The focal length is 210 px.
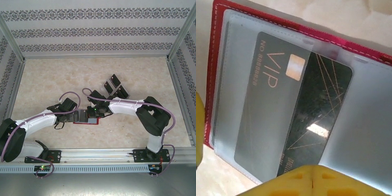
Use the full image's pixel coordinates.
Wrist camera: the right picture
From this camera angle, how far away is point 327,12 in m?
0.097

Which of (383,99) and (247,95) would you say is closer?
(383,99)

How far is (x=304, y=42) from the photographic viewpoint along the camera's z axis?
10.4cm

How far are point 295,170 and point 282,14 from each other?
7.8 centimetres

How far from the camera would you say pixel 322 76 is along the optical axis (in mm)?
102

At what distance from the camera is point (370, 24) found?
87 millimetres

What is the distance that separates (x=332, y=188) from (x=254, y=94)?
7.6 cm

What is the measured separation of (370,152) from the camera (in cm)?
9.7

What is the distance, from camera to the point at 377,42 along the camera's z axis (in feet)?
0.286

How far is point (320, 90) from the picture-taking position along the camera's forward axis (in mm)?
104

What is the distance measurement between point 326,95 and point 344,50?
23 millimetres

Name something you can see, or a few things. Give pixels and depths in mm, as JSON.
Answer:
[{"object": "card holder", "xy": [364, 48], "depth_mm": 90}]

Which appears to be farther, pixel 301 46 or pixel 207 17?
pixel 207 17

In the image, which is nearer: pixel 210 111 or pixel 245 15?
pixel 245 15

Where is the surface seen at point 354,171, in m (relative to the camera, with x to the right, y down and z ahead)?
(0.031, 0.038, 0.103)

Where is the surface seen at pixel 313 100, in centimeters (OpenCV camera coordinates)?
(1.0, 0.1, 10.7)

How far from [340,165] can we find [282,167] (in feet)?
0.124

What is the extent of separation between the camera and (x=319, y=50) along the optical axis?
0.329 feet
